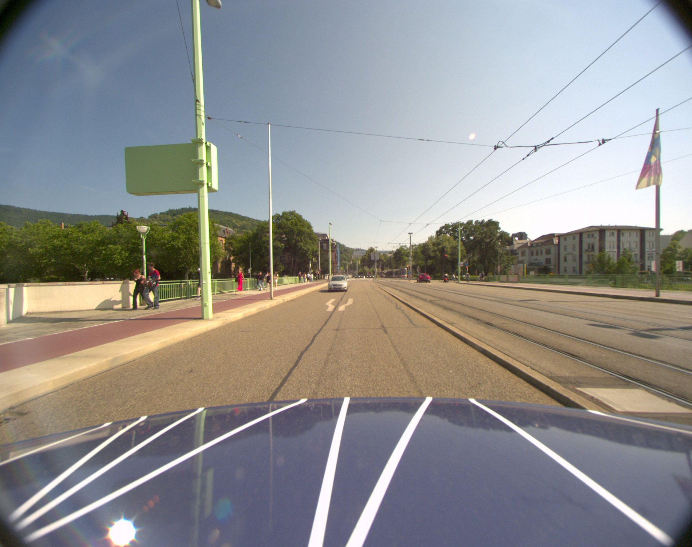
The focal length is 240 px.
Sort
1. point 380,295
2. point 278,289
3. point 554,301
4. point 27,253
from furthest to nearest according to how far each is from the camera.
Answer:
point 27,253 > point 278,289 > point 380,295 > point 554,301

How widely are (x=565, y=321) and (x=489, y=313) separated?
82.9 inches

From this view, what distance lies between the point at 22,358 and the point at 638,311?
18.9m

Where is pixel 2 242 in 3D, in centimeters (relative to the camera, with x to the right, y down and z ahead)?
(-6545, -642, 4606)

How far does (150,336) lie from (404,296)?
13507mm

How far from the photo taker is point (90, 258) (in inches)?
1807

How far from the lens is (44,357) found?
4587 mm

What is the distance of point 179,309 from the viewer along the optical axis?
415 inches

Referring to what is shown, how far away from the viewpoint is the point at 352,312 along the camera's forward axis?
10.7 metres

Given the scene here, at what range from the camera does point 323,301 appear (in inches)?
581

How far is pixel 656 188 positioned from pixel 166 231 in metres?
61.0

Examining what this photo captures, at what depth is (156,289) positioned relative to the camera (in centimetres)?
957

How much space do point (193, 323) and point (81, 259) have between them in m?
57.7

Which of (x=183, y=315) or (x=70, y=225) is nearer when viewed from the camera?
(x=183, y=315)

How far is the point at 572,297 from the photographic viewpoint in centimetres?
1555

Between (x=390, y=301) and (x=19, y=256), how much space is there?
69.9 metres

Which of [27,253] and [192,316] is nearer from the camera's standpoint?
[192,316]

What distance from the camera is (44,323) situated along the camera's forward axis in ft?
25.1

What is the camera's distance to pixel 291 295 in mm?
17843

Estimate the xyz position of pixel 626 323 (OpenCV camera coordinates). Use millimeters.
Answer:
(8198, 1390, 7134)

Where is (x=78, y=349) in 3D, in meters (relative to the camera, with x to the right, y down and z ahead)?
(-5.60, 1.53, 5.07)

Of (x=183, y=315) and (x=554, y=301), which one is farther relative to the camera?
(x=554, y=301)

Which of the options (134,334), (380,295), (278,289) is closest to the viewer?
(134,334)
